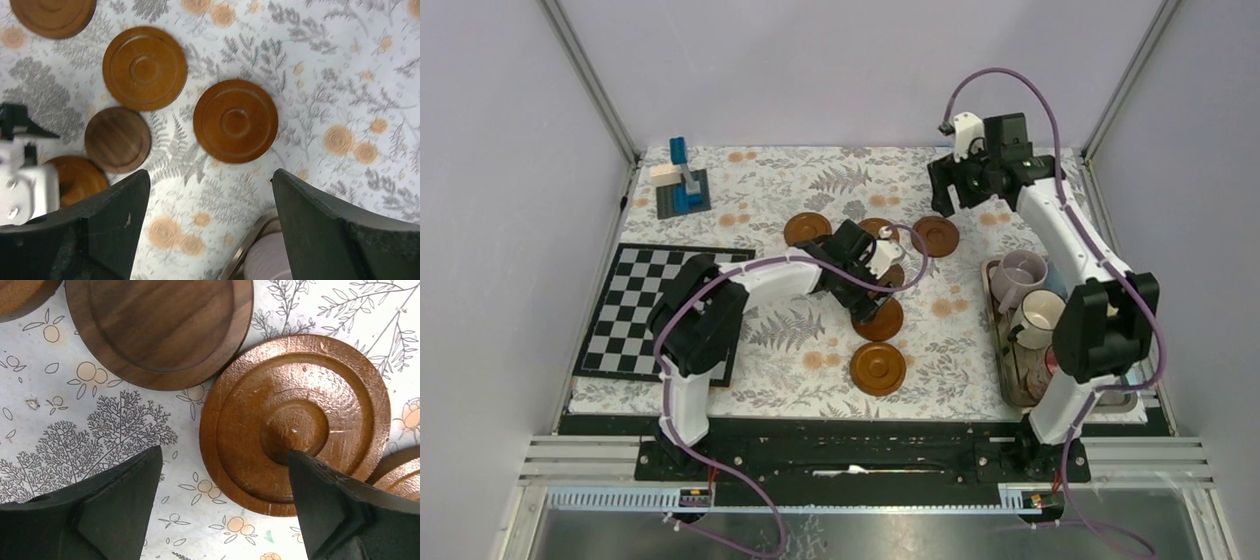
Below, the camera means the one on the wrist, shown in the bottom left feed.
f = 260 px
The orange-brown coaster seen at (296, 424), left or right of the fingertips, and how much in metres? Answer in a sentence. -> Taken left-right from the claw, the orange-brown coaster seen at (296, 424) is located 0.041 metres to the right.
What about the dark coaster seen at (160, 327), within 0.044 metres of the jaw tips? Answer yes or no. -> No
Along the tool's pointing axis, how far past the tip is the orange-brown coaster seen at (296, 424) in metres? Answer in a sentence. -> Depth-wise, along the approach, the orange-brown coaster seen at (296, 424) lies in front of the fingers by 0.013 metres.
